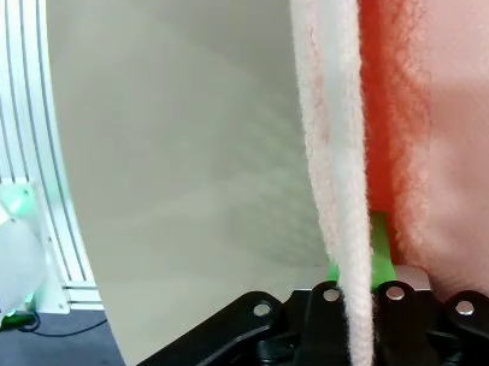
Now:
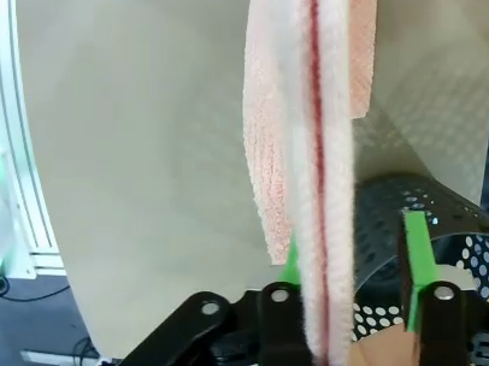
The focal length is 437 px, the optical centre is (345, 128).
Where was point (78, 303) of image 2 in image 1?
[117, 339]
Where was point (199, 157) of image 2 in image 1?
[247, 181]
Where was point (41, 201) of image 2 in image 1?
[75, 233]
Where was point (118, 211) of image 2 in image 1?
[160, 241]
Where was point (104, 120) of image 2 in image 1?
[144, 145]
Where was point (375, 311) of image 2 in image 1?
hidden
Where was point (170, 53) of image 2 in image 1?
[214, 72]
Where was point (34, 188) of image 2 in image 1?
[67, 220]
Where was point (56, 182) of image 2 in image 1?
[92, 211]
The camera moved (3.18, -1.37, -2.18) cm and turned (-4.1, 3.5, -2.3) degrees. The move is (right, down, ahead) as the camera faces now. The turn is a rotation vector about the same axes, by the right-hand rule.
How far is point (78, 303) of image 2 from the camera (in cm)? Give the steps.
Same point in image 1: (117, 339)
Lens distortion: too large to triangulate
Depth ~ 51.5 cm
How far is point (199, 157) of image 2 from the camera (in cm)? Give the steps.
Same point in image 1: (247, 181)
Lens distortion: too large to triangulate
Depth ~ 49.6 cm
